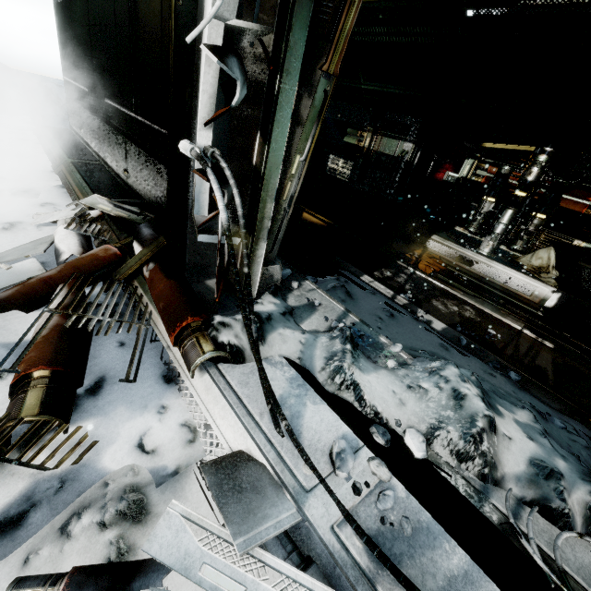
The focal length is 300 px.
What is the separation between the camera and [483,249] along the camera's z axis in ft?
23.8

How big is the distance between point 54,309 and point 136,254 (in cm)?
119

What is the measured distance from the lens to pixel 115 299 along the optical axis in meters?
2.64

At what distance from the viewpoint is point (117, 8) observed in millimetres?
3879

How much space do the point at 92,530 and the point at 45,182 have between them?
5.82 metres

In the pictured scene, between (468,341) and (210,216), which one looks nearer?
(210,216)

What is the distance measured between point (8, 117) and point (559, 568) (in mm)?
13749

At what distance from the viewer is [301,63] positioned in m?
2.09

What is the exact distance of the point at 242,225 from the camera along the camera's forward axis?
6.53 ft

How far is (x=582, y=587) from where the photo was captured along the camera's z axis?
154 cm

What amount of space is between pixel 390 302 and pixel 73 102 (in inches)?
344

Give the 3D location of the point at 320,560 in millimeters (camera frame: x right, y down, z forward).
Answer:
(122, 1266, 1414)

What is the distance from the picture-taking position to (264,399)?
2072mm

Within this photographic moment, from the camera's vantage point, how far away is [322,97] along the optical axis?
2.20m

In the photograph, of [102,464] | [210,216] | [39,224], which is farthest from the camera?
[39,224]

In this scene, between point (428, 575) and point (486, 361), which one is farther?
point (486, 361)

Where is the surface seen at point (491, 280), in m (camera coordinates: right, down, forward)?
(4.45, -0.35, 6.70)

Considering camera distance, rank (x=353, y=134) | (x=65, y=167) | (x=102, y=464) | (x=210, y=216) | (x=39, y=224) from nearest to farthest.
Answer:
(x=102, y=464)
(x=210, y=216)
(x=39, y=224)
(x=65, y=167)
(x=353, y=134)

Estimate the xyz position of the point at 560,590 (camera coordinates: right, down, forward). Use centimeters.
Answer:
(135, 150, 150)

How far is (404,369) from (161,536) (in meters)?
2.06

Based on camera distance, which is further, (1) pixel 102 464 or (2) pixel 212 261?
(2) pixel 212 261

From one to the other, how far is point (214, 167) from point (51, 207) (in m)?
3.57

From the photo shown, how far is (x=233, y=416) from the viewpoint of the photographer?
1.92 m
